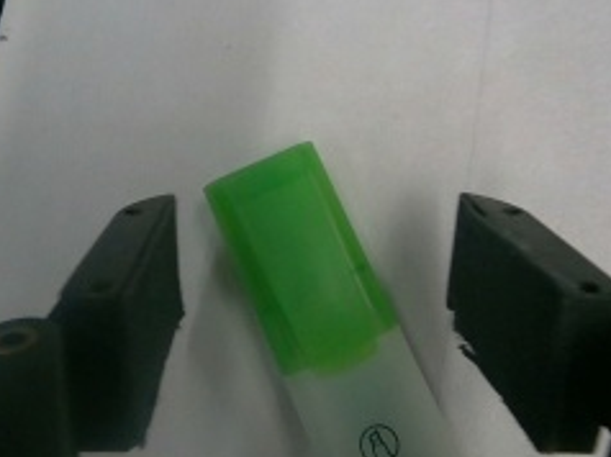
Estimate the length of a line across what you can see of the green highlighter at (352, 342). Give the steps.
Actual size ~ 2.5 cm
Endpoints: (284, 374), (396, 323)
Apparent size = sqrt((396 - 284)**2 + (374 - 323)**2) = 123 px
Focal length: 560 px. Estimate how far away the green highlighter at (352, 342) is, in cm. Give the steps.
Depth = focal length * actual size / apparent size = 560 * 2.5 / 123 = 11.4 cm
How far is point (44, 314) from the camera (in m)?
0.12
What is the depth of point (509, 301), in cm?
7.6
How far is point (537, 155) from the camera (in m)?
0.12
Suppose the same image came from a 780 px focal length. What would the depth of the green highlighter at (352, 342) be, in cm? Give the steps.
Depth = focal length * actual size / apparent size = 780 * 2.5 / 123 = 15.9 cm
